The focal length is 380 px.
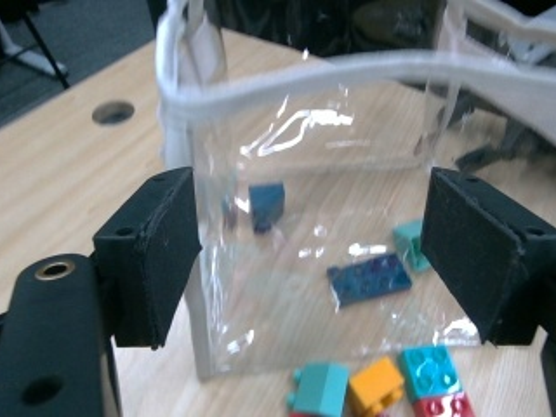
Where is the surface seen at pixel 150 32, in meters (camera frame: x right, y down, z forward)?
(-0.674, -0.933, 2.004)

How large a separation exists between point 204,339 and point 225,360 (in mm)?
63

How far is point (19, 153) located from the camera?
415 mm

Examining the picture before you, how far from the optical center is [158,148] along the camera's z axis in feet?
1.378

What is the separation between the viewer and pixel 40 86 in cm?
167.3

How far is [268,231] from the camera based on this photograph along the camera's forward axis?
1.139ft

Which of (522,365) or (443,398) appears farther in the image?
(522,365)

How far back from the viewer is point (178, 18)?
180 millimetres

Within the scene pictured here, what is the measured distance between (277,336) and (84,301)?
0.239 metres

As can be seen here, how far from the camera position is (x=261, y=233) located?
1.135 feet

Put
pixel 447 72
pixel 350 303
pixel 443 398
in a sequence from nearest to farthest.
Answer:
pixel 447 72 < pixel 443 398 < pixel 350 303

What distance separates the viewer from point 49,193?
377 millimetres

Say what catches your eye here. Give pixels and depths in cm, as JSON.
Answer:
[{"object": "cyan brick", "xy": [430, 370], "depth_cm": 25.1}, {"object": "orange brick", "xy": [376, 388], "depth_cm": 23.3}, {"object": "teal brick", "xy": [320, 388], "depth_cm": 23.5}, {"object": "blue block", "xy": [266, 205], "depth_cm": 32.7}]

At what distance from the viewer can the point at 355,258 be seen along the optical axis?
0.330 m

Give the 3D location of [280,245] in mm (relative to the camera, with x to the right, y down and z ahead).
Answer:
(3, 33, 338)

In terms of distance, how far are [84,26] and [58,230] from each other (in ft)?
6.989

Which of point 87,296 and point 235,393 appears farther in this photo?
point 235,393

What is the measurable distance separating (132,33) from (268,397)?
2164mm
